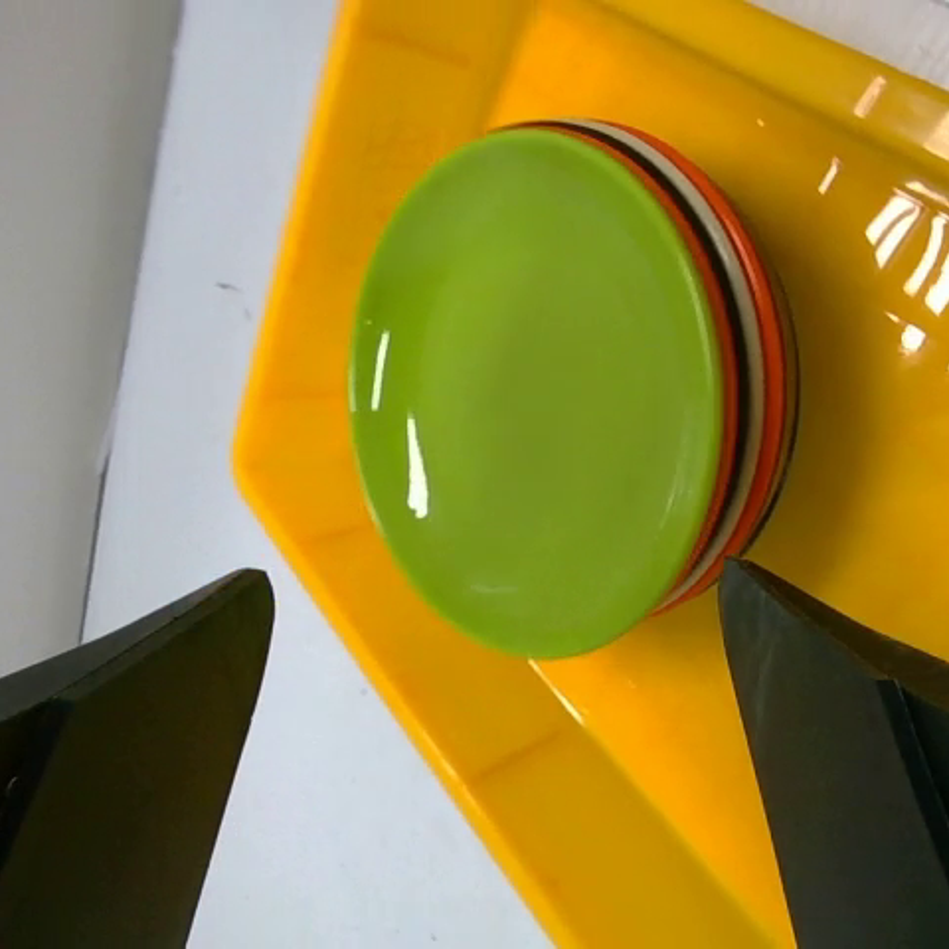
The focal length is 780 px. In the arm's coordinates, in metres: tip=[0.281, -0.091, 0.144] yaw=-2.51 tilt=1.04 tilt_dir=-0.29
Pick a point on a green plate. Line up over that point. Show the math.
Green plate: pixel (538, 384)
Spot straight below the gripper: (684, 535)
Error right in the image ≈ -0.050 m
Error up in the image ≈ 0.038 m
Image right, in the arm's axes = (cos(yaw), sin(yaw)) = (cos(-2.51), sin(-2.51)) = (-0.807, -0.590)
Image up, in the arm's axes = (-sin(yaw), cos(yaw)) = (0.590, -0.807)
Move = error right × image right + error up × image up = -0.050 × (-0.807, -0.590) + 0.038 × (0.590, -0.807) = (0.063, -0.001) m
Target = tip + move = (0.281, -0.091) + (0.063, -0.001) = (0.344, -0.092) m
Distance to move = √(0.063² + (-0.001)²) = 0.063 m
Lined up already (within 0.02 m)? 0.063 ≥ 0.02, so no
